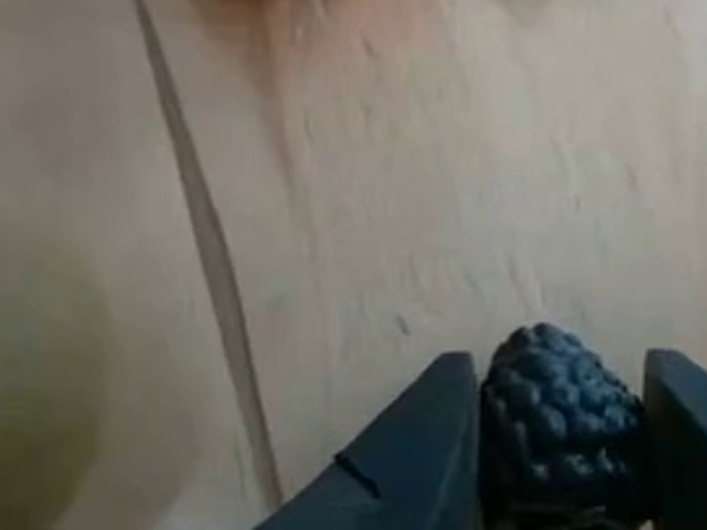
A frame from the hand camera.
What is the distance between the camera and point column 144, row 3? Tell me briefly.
Roughly 5.1 in.

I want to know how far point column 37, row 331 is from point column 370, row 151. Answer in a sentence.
That's roughly 2.1 in.

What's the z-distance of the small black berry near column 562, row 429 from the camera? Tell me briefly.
3.7 in or so.

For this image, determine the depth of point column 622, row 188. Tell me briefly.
About 4.7 in from the camera.

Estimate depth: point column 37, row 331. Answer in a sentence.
Point column 37, row 331 sits about 3.4 in away.

